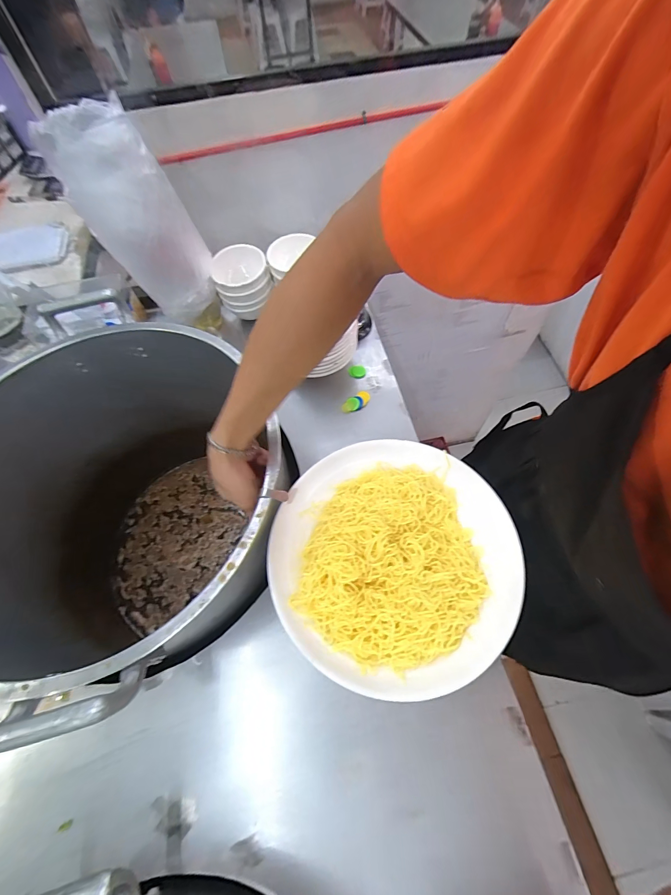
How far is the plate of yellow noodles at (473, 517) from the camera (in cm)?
43.1
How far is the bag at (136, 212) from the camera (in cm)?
52.7
